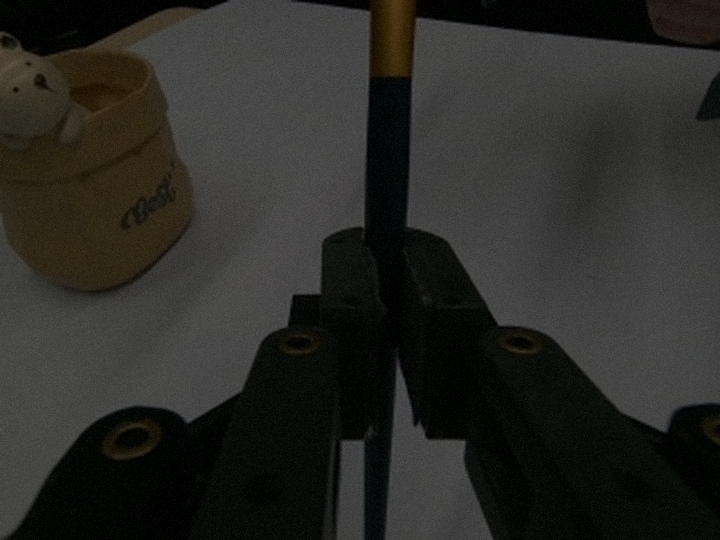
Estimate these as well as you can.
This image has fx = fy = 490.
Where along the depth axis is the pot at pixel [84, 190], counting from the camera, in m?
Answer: 0.184 m
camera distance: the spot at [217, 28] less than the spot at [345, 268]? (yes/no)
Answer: no
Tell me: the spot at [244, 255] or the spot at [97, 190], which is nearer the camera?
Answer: the spot at [97, 190]
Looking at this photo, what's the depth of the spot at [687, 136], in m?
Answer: 0.307 m
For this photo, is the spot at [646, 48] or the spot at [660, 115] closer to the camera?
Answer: the spot at [660, 115]
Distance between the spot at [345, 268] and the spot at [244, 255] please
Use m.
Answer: 0.161 m
